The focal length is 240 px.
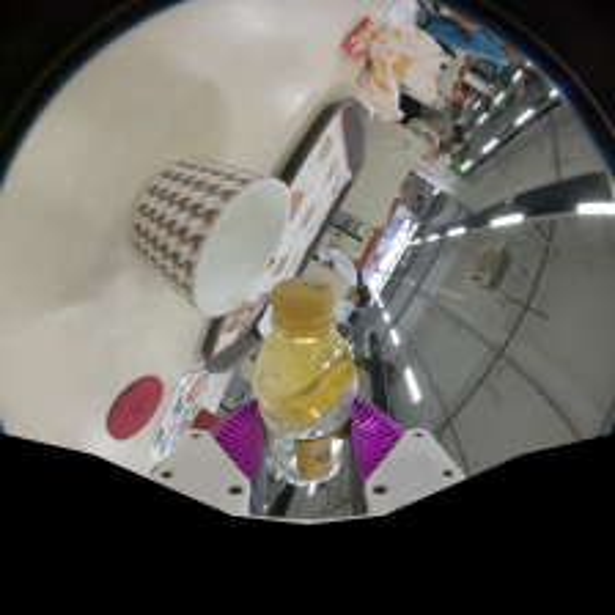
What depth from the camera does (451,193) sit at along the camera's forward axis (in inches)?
204.71

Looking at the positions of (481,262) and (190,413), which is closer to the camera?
(190,413)

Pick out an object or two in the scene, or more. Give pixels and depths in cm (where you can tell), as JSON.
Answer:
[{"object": "white table", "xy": [111, 138]}, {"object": "tilted patterned cup", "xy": [207, 229], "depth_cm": 8.2}]

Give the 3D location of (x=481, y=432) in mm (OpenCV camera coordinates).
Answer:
(2539, 1855, 2411)

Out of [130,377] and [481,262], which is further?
[481,262]

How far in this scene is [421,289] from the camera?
21.962 ft

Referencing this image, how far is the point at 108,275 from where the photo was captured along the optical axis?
95 mm

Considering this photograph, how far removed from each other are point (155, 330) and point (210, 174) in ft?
0.450

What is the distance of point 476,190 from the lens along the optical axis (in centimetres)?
461.5

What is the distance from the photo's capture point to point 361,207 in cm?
63.2

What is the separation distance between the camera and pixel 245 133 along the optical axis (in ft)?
0.431

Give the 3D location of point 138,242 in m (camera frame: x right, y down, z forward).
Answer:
(-0.087, -0.032, 0.097)

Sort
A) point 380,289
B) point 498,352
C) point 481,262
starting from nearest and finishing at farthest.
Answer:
point 498,352, point 481,262, point 380,289

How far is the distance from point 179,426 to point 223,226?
39.5 centimetres

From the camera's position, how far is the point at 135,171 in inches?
3.02

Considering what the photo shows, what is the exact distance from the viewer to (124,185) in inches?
2.97

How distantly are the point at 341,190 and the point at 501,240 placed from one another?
4730mm

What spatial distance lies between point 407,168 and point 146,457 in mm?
896
